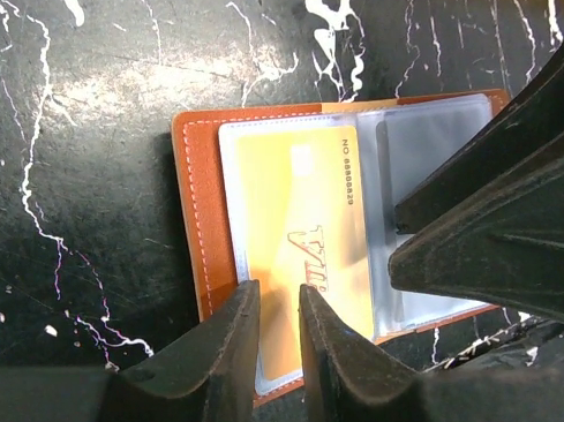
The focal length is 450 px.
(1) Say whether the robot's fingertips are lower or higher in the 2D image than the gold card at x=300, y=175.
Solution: lower
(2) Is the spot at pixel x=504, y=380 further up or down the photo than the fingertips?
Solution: down
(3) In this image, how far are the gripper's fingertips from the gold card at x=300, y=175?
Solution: approx. 0.042 m
